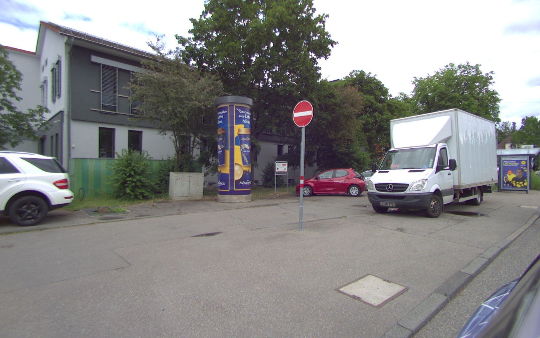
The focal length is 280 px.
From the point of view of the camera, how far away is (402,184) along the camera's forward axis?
27.1ft

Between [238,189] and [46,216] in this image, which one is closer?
[46,216]

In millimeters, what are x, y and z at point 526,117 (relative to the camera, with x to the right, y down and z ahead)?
(68829, -12412, 73917)

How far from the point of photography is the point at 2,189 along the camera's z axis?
6640 mm

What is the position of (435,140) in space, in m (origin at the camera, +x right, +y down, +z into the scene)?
(5.55, -0.81, 9.17)

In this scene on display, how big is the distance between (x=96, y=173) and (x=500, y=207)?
16378 millimetres

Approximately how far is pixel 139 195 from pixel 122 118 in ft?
20.8

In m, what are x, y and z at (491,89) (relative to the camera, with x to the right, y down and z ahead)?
(33.92, -11.11, 42.08)

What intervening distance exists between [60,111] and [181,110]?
298 inches

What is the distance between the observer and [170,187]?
40.6 feet

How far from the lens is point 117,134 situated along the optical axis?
15.6 m

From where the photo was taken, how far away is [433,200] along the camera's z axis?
8212 millimetres

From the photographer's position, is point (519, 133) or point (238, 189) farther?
point (519, 133)

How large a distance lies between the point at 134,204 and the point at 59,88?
9.37 metres

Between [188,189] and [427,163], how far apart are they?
9398mm

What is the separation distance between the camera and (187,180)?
12471 millimetres

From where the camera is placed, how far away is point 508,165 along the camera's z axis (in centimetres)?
1760

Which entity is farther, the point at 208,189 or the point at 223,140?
the point at 208,189

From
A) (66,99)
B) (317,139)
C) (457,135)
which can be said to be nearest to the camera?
(457,135)

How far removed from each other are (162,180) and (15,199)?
6.94 meters

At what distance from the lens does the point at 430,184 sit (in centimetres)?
806

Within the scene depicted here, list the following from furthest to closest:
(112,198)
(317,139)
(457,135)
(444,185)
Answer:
(317,139) > (112,198) > (457,135) > (444,185)

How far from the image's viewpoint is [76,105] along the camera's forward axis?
14.2m
